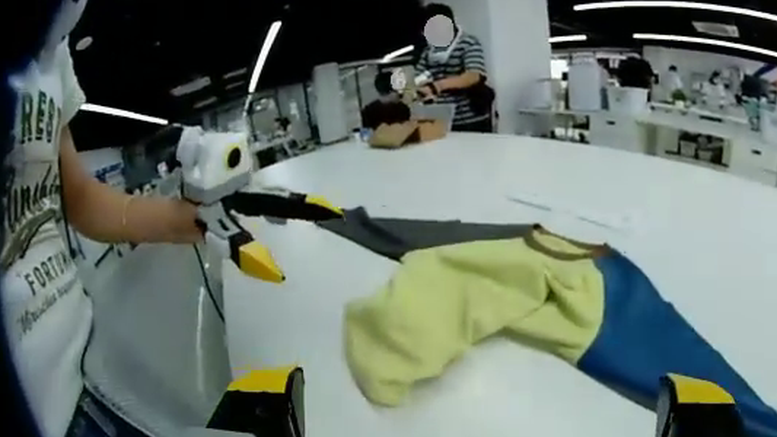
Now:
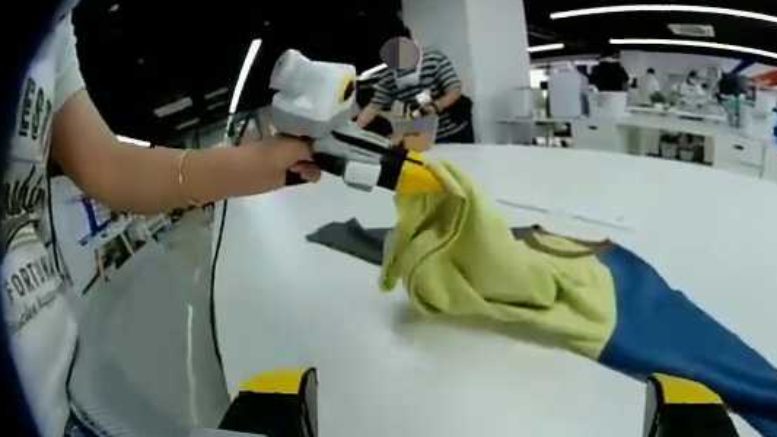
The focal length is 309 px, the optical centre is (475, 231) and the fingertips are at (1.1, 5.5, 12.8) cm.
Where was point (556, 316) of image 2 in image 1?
[542, 319]
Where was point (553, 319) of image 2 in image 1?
[539, 321]
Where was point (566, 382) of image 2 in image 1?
[548, 386]
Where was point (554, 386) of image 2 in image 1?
[532, 389]
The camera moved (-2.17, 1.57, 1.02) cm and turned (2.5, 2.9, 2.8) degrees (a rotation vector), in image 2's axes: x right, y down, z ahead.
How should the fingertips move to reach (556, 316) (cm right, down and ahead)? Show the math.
Same point in image 1: (542, 319)
Lens distortion: small
Without the rotation = (542, 319) rotated by (-2.5, -2.9, -2.8) degrees = (531, 330)
Parallax in x = 531 - 556 = -25 px
Pixels from centre = 531 - 475 = 56 px
Depth = (focal length * move right - pixels from centre * move ahead) / parallax = (309 * (-2.17) - 56 * 1.02) / (-25) = (-670.53 - 57.12) / (-25) = -727.65 / (-25) = 29.1 cm
Right of the camera ≈ 8.0 cm
Down from the camera ≈ 8.5 cm
From the fingertips = (right, down, depth) - fingertips = (8.0, 8.5, 29.1) - (1.1, 5.5, 12.8) = (6.9, 3.0, 16.3) cm
Would closing now pinch that exact spot? no
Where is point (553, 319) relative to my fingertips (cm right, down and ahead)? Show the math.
Same point in image 1: (539, 321)
Lens distortion: small
Without the rotation = (539, 321) rotated by (-2.5, -2.9, -2.8) degrees = (528, 332)
Parallax in x = 528 - 553 = -25 px
Pixels from centre = 528 - 475 = 53 px
Depth = (focal length * move right - pixels from centre * move ahead) / parallax = (309 * (-2.17) - 53 * 1.02) / (-25) = (-670.53 - 54.06) / (-25) = -724.59 / (-25) = 29.0 cm
Right of the camera ≈ 7.7 cm
Down from the camera ≈ 8.8 cm
From the fingertips = (right, down, depth) - fingertips = (7.7, 8.8, 29.0) - (1.1, 5.5, 12.8) = (6.6, 3.3, 16.2) cm
Would closing now pinch that exact spot? no
